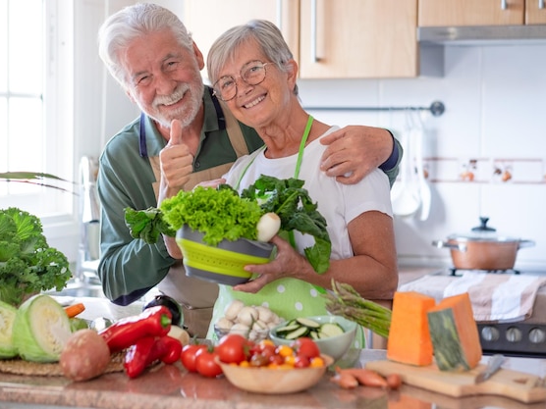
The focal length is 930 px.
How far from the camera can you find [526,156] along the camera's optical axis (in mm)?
3965

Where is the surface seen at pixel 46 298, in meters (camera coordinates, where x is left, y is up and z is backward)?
(0.43, -0.18, -1.79)

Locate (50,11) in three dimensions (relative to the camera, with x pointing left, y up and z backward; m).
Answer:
(0.96, 0.83, -4.02)

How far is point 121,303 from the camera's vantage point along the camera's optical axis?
249 centimetres

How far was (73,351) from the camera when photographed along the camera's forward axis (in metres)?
1.67

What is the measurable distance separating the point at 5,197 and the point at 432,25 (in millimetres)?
1850

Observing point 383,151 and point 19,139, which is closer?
point 383,151

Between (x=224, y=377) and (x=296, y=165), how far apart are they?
2.10ft

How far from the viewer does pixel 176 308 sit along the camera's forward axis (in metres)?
2.15

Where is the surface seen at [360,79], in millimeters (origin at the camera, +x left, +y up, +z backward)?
(-394, 560, -4199)

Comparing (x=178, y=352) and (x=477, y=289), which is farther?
(x=477, y=289)

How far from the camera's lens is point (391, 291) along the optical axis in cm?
212

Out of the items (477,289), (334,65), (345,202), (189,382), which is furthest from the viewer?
(334,65)

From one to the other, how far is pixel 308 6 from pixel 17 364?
245cm

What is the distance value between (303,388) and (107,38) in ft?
3.85

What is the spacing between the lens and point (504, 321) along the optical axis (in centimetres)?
320

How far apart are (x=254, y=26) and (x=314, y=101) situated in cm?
214

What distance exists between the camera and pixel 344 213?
2107 mm

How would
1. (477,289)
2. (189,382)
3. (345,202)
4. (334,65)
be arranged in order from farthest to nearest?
(334,65) > (477,289) > (345,202) > (189,382)

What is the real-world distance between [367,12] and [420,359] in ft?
7.72

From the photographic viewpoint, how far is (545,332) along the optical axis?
10.6ft

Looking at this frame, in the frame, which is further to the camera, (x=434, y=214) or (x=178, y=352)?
(x=434, y=214)

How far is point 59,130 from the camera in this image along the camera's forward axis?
4097 millimetres
